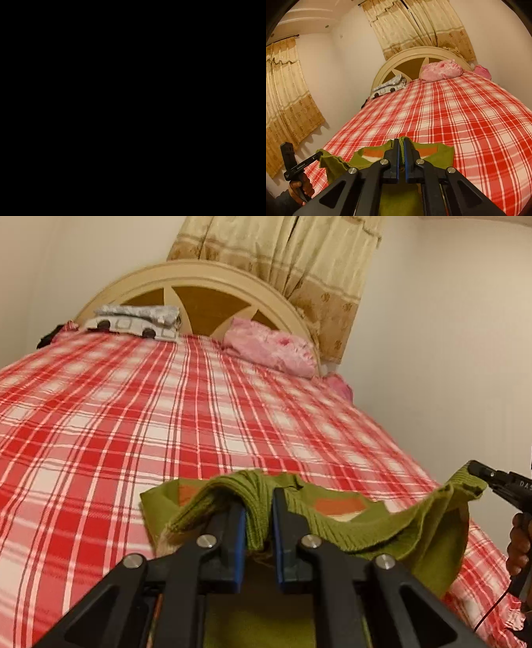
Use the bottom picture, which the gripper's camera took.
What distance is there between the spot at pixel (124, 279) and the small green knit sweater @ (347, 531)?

Straight line: 1807 mm.

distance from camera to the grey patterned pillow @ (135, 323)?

It's about 1091 mm away.

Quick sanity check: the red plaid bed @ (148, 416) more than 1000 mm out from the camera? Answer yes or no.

no

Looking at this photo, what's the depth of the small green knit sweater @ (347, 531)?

Approximately 108 mm.

